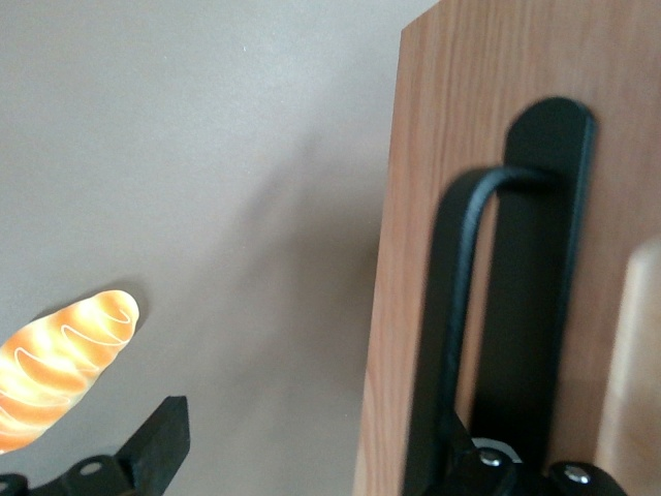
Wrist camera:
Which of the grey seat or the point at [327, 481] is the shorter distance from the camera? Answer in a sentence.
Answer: This photo doesn't show any grey seat.
